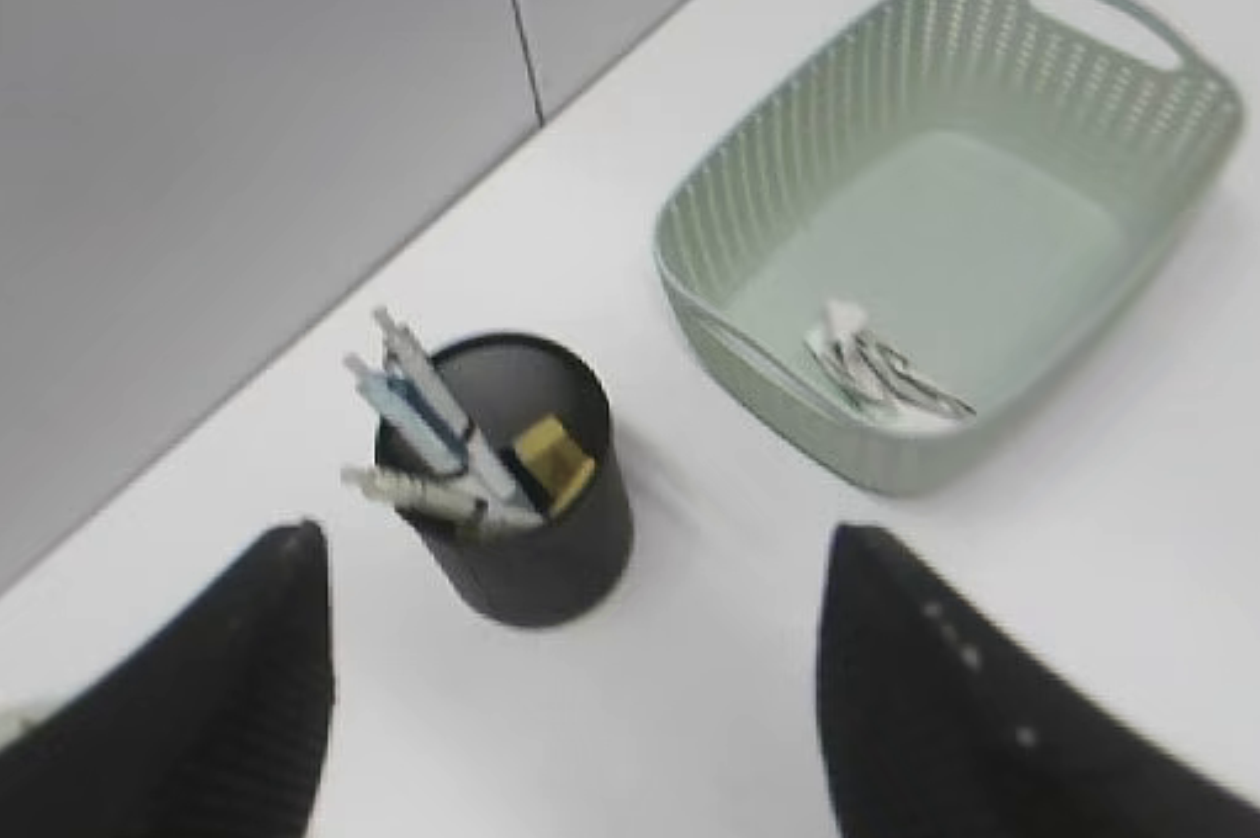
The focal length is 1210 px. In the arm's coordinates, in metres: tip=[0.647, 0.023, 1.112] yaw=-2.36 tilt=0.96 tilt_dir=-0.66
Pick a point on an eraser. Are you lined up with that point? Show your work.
Eraser: pixel (551, 454)
Spot straight below the gripper: below the picture
Error right in the picture ≈ -0.048 m
Error up in the picture ≈ 0.143 m
Picture right, in the arm's axes = (cos(yaw), sin(yaw)) = (cos(-2.36), sin(-2.36)) = (-0.710, -0.704)
Picture up, in the arm's axes = (-sin(yaw), cos(yaw)) = (0.704, -0.710)
Move = error right × picture right + error up × picture up = -0.048 × (-0.710, -0.704) + 0.143 × (0.704, -0.710) = (0.135, -0.068) m
Goal = tip + move = (0.647, 0.023) + (0.135, -0.068) = (0.782, -0.045) m
Length of the move = √(0.135² + (-0.068)²) = 0.151 m
Lined up (within 0.02 m)? 0.151 ≥ 0.02, so no
